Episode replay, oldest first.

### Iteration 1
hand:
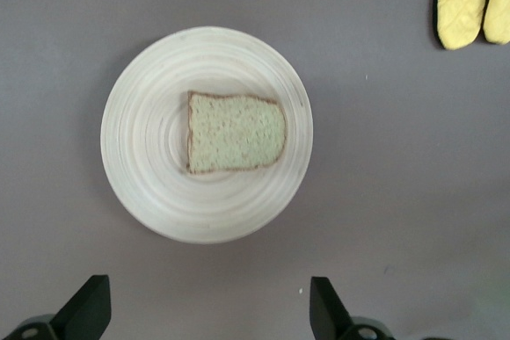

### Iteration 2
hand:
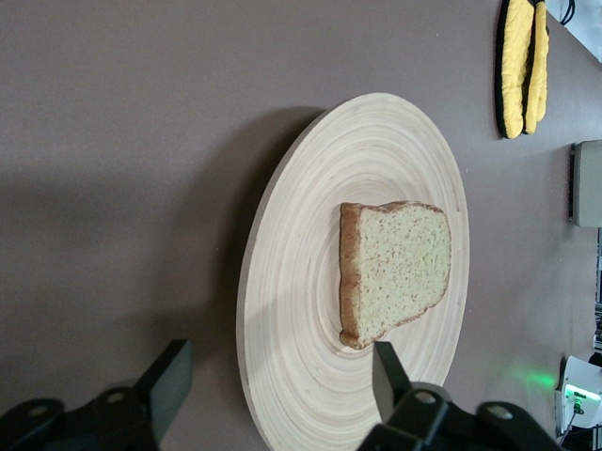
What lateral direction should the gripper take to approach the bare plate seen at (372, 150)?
Right.
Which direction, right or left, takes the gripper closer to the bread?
Right.
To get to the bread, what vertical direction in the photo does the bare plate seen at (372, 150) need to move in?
Down.
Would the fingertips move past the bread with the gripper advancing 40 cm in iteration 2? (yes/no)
Yes.
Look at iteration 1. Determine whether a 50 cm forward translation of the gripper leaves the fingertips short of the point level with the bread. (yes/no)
No.
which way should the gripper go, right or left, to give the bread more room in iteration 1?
Left.
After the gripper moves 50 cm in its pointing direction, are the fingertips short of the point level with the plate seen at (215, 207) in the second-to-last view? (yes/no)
No.
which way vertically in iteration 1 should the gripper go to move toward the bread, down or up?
Up.
